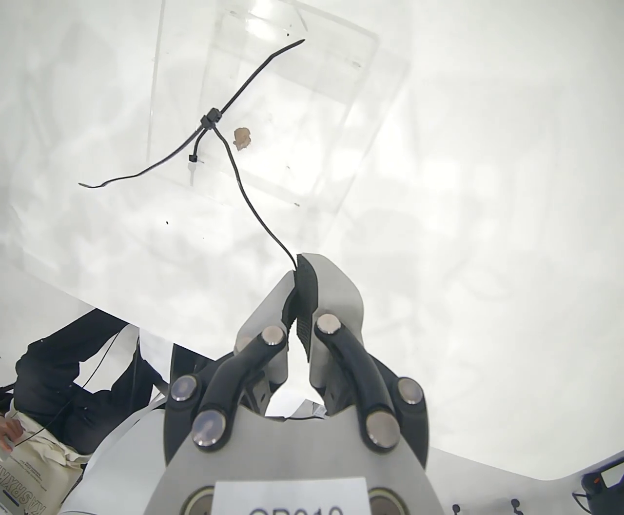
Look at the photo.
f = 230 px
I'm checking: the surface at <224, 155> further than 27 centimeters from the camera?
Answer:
No
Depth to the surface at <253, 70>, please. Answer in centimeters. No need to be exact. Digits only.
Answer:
13
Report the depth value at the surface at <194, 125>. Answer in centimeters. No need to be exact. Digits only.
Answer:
15
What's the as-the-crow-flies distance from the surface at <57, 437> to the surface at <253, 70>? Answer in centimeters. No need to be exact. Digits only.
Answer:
112
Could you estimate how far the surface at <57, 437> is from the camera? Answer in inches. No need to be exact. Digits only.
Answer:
26
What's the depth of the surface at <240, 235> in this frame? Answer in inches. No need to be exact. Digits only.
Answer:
7
